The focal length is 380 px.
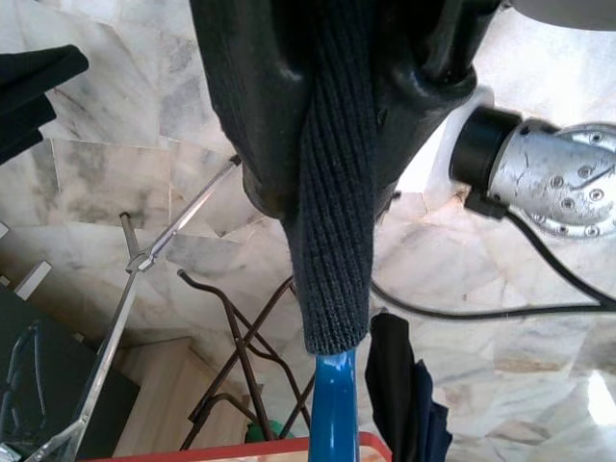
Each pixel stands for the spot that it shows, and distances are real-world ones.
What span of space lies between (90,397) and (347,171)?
93.8 centimetres

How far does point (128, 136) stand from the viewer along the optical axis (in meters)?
1.00

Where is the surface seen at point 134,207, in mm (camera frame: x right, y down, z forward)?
(-519, -92, 1151)

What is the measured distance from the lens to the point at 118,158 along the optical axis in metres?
1.04

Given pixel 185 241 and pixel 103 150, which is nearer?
pixel 103 150

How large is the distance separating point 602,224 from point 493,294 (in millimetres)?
1205

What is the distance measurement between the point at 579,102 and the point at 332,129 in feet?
3.52

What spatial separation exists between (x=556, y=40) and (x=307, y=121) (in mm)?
996

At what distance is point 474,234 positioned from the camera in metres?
1.14

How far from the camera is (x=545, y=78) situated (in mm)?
847

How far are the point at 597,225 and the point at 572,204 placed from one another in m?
0.02

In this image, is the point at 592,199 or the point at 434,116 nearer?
the point at 434,116

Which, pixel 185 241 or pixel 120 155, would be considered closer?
pixel 120 155

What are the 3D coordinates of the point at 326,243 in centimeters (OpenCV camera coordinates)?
(0.3, 0.1, 6.4)

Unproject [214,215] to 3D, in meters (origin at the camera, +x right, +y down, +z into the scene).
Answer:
(-0.277, -0.068, 1.145)

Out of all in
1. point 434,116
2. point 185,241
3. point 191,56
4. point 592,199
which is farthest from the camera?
point 185,241

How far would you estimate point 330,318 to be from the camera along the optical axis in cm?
7.3

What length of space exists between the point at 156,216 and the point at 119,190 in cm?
12.5

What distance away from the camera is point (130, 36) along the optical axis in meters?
0.85

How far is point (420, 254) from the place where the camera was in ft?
3.96

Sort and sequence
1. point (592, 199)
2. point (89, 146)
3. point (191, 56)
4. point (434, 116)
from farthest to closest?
1. point (89, 146)
2. point (191, 56)
3. point (592, 199)
4. point (434, 116)

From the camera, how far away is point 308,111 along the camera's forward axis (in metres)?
0.06

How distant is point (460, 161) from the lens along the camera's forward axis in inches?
9.85
